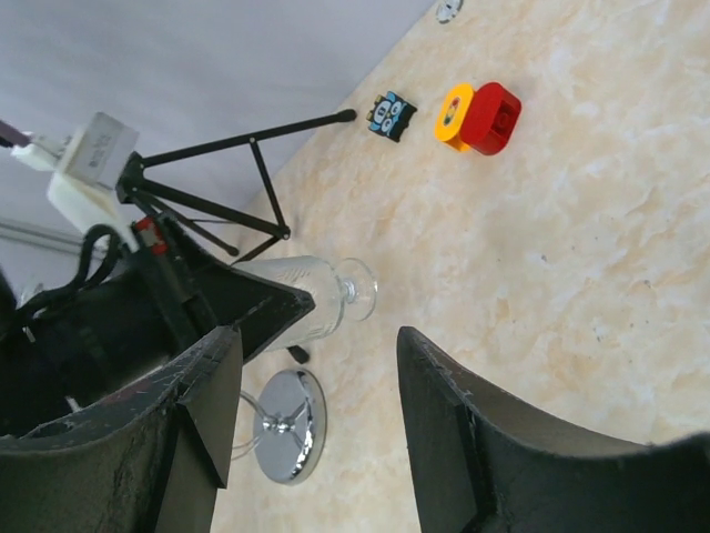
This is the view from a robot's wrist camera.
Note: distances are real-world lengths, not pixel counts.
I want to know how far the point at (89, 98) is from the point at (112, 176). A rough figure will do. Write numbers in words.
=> five hundred forty-nine millimetres
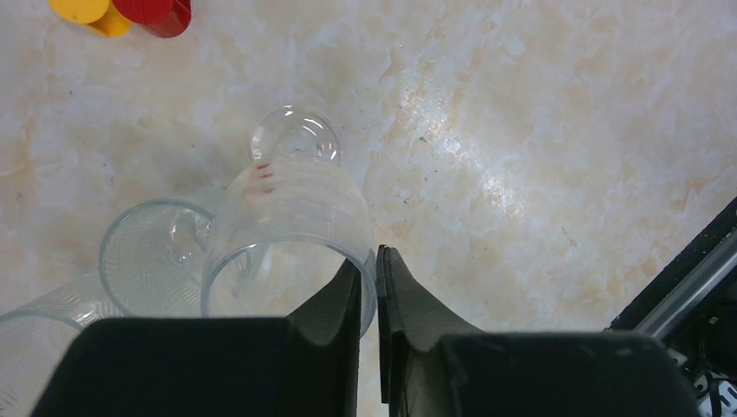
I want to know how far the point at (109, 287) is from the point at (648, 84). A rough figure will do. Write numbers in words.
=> four hundred twelve millimetres
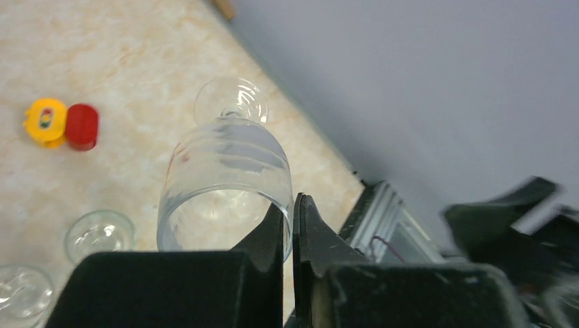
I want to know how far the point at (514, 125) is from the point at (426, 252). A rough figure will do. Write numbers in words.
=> four hundred ten millimetres
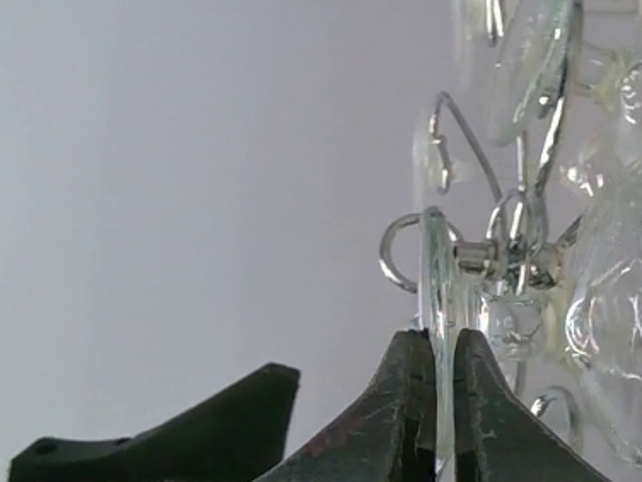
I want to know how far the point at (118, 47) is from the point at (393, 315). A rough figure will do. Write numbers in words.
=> three hundred thirty-four millimetres
